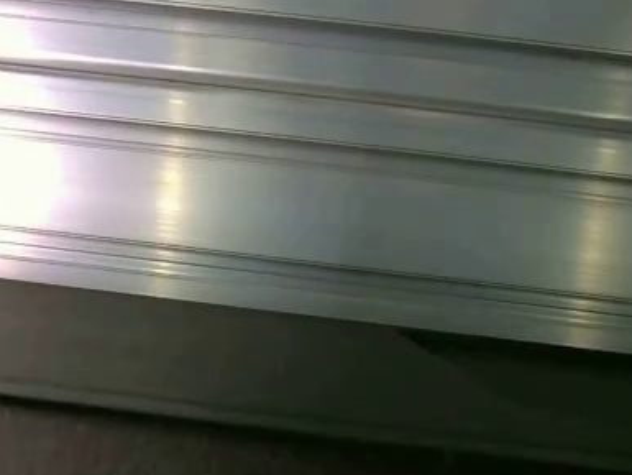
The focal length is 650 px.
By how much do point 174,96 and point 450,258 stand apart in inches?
3.97

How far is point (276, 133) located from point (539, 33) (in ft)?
0.272

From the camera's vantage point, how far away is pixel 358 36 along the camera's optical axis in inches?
7.87

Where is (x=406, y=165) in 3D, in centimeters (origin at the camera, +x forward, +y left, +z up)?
(20.4, -2.8, 2.2)

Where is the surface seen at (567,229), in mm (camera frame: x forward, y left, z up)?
(208, -80, 2)

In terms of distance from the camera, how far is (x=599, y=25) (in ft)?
0.639

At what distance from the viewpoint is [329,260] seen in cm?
21.4

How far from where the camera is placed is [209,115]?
0.202 meters

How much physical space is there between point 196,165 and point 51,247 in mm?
57

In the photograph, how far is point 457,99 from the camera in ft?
0.648

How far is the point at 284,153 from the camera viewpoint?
0.204 metres

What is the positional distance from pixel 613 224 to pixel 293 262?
0.102 meters

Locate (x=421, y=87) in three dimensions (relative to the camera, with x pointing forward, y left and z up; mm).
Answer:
(198, -31, 44)

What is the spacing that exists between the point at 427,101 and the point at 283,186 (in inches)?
2.03

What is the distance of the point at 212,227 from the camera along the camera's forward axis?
21.4cm

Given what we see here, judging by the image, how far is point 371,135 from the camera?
0.654 feet

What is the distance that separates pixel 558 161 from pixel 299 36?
8.7 centimetres

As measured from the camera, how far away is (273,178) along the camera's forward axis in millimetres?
209
